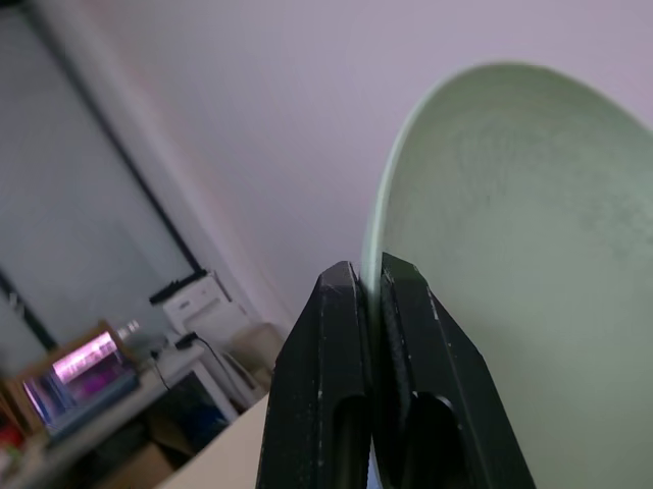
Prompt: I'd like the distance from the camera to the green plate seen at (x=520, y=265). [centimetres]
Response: Looks like 13.9 centimetres.

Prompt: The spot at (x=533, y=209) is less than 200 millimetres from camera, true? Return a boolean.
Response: true

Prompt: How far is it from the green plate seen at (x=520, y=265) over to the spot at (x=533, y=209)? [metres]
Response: Just about 0.025 metres.

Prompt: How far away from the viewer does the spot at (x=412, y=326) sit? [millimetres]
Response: Somewhere near 69 millimetres.

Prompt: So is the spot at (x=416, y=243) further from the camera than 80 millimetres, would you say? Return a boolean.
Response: true

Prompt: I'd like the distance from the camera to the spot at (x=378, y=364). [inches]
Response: Somewhere near 2.9 inches.

